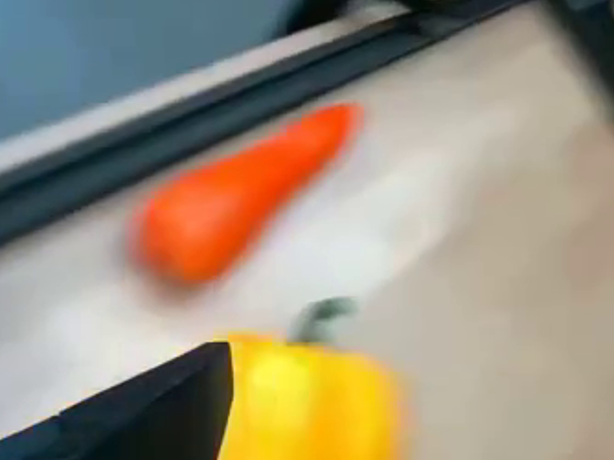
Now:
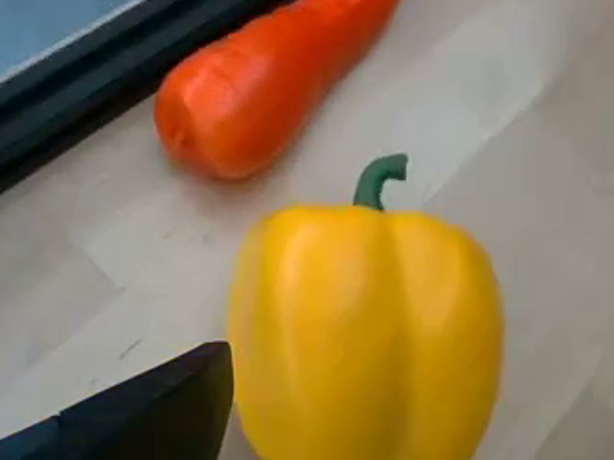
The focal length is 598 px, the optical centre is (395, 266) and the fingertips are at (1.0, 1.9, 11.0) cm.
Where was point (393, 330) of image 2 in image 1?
[324, 449]
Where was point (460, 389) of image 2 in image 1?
out of view
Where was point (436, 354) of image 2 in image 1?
out of view
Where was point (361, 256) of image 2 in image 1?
[310, 390]
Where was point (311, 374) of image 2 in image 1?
out of view
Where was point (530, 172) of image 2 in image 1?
[421, 305]
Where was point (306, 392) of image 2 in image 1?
out of view
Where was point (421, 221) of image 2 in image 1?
[356, 367]
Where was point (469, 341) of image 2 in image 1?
out of view
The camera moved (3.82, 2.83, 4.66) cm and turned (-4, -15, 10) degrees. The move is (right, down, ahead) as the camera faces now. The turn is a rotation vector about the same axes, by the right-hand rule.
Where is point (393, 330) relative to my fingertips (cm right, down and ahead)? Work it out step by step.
In image 1: (324, 449)
Lens distortion: small
Without the rotation = (324, 449) rotated by (4, 15, -10) degrees = (510, 402)
Shift in x = 510 - 393 = 117 px
Pixels from centre = 510 - 395 = 115 px
Depth = (focal length × move right - pixels from centre × move ahead) / shift = (598 × 3.82 - 115 × 4.66) / 117 = (2284.36 - 535.9) / 117 = 1748.46 / 117 = 14.9 cm
Right of the camera = (x - centre x) × depth / focal length = (393 - 395) × 14.9 / 598 = 0.0 cm
Down from the camera = (y - centre y) × depth / focal length = (330 - 266) × 14.9 / 598 = 1.6 cm
Offset = (right, down, depth) - fingertips = (0.0, 1.6, 14.9) - (1.0, 1.9, 11.0) = (-1.0, -0.3, 3.9) cm
Would the fingertips close on that exact spot? no
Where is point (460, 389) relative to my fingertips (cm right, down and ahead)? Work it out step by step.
In image 1: out of view, so can't triangulate
Depth ≈ 14.8 cm
Right of the camera = (x - centre x) × depth / focal length = (460 - 395) × 14.8 / 598 = 1.6 cm
Down from the camera = (y - centre y) × depth / focal length = (389 - 266) × 14.8 / 598 = 3.0 cm
Offset = (right, down, depth) - fingertips = (1.6, 3.0, 14.8) - (1.0, 1.9, 11.0) = (0.6, 1.1, 3.8) cm
Would the fingertips close on that exact spot? no
